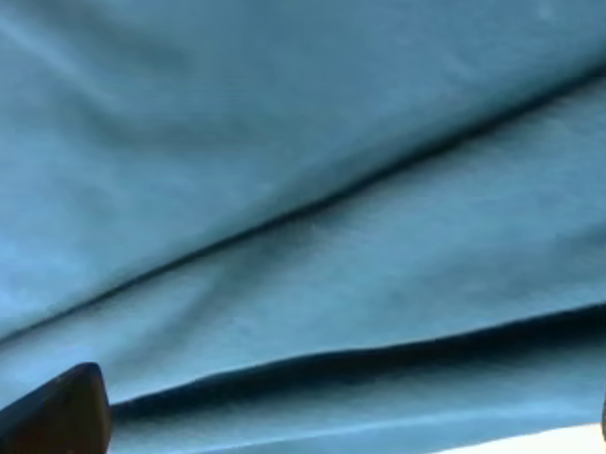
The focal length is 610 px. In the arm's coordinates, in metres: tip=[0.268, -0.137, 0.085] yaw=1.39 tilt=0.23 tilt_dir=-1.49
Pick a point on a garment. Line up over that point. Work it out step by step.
Garment: at (364, 134)
Where the gripper would land: (445, 143)
Error right in the image ~ -0.024 m
Error up in the image ~ -0.001 m
Image right, in the arm's axes = (cos(yaw), sin(yaw)) = (cos(1.39), sin(1.39)) = (0.180, 0.984)
Image up, in the arm's axes = (-sin(yaw), cos(yaw)) = (-0.984, 0.180)
Move = error right * image right + error up * image up = -0.024 * (0.180, 0.984) + (-0.001) * (-0.984, 0.180) = (-0.003, -0.024) m
Goal = tip + move = (0.268, -0.137) + (-0.003, -0.024) = (0.265, -0.161) m
Distance to move = sqrt((-0.003)**2 + (-0.024)**2) = 0.024 m
Already lined up (within 0.02 m)? 0.024 >= 0.02, so no
